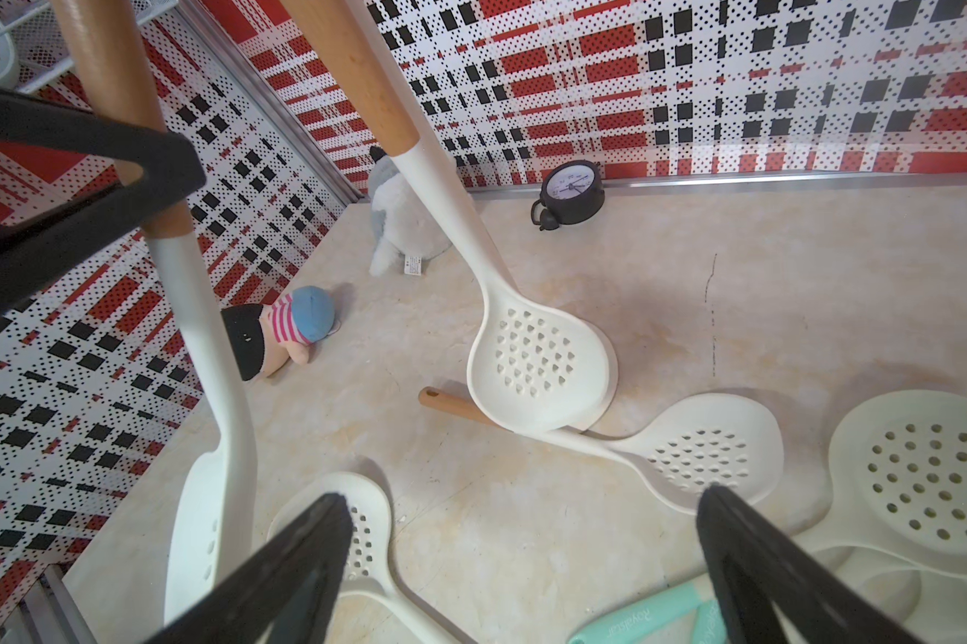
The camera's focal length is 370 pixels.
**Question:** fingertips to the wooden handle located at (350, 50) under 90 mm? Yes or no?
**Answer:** No

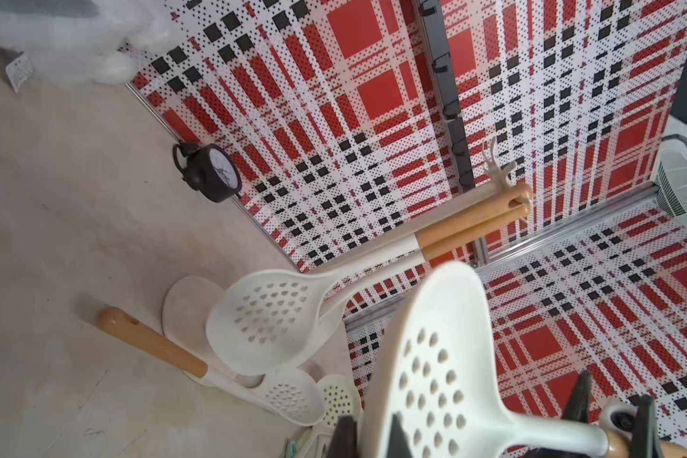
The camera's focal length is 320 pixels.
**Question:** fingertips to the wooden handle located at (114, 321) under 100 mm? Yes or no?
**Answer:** No

